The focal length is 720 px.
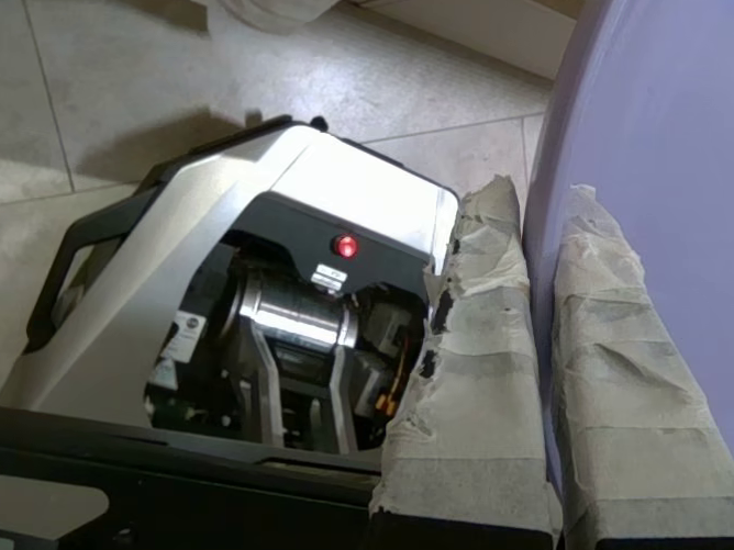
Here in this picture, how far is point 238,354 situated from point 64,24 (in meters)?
0.484

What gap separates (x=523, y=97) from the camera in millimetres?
1193

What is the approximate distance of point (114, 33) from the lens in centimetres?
99.3

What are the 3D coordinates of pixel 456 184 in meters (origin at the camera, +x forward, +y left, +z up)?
(1.197, -0.155, 0.151)

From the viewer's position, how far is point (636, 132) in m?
0.146

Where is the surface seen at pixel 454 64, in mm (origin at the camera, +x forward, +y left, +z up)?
(1141, -144, 340)

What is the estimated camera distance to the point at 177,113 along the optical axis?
1.042 m

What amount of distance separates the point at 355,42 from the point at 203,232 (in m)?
0.419

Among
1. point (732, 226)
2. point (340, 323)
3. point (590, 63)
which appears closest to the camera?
point (590, 63)

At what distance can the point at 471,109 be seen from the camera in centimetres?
117.2

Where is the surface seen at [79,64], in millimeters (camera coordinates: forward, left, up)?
(991, 369, 277)

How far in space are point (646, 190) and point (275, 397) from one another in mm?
736

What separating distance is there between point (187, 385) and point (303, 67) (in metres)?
0.486

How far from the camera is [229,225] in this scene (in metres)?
0.850

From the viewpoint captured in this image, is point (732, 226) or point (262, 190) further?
point (262, 190)

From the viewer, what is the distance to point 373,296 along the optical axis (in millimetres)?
988

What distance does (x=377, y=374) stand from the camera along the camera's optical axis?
3.353ft

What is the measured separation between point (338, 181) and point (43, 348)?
377 millimetres

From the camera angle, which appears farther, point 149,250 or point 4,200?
point 4,200

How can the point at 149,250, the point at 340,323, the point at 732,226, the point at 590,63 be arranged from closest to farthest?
the point at 590,63 < the point at 732,226 < the point at 149,250 < the point at 340,323

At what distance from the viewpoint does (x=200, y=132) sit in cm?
105.6

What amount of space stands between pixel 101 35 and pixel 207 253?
1.188 ft
